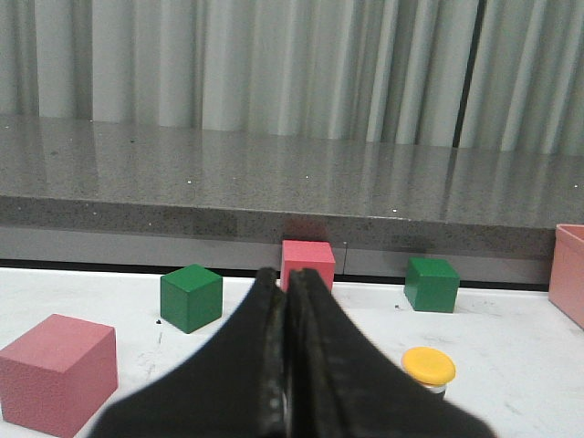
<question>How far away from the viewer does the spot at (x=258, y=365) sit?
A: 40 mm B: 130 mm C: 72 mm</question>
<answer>C</answer>
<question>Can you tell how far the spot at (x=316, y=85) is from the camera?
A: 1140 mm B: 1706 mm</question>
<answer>A</answer>
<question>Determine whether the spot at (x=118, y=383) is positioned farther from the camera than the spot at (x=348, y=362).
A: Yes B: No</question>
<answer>A</answer>
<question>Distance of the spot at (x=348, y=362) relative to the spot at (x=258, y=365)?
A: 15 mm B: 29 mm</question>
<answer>A</answer>
